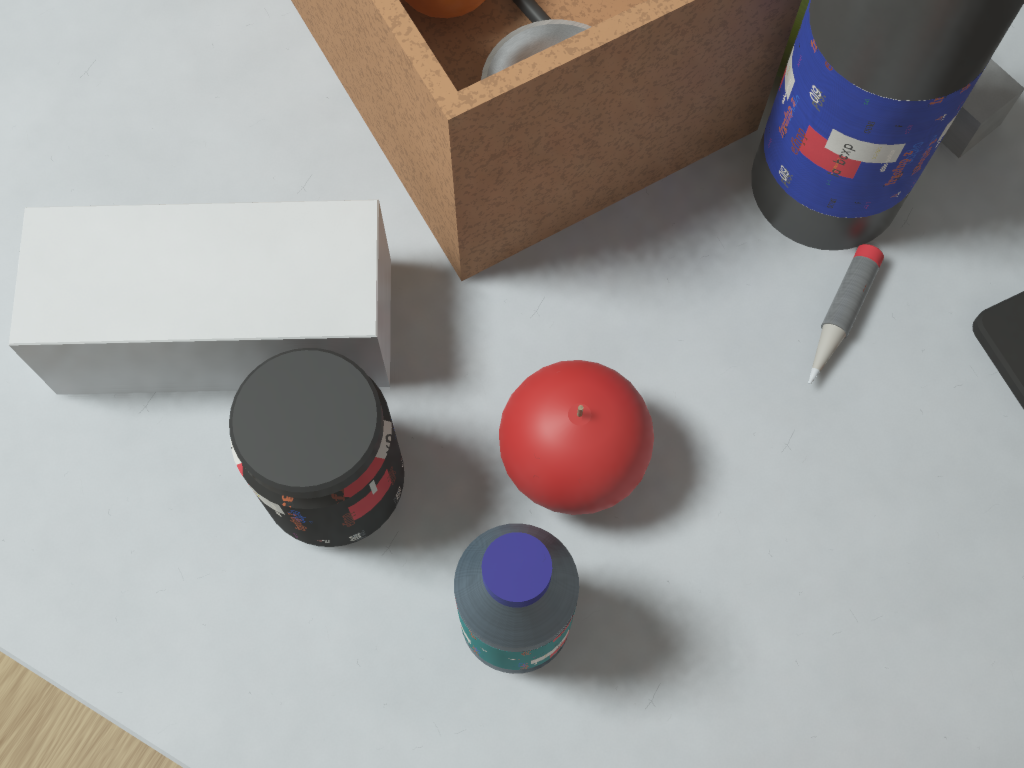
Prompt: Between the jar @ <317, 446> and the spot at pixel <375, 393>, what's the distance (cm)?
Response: 3.6

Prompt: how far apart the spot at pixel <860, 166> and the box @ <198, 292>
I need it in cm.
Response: 33.8

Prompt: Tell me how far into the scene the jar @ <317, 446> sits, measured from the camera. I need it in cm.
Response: 58.5

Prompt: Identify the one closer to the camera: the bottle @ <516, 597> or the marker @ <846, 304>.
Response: bottle

